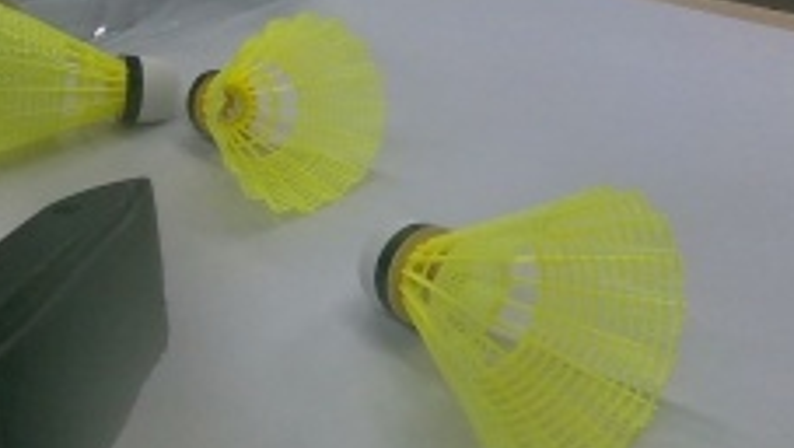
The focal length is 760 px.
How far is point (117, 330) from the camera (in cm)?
7.4
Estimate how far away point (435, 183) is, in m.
0.27
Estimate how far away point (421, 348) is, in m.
0.20
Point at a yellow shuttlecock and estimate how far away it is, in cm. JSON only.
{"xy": [540, 295], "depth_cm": 19.8}
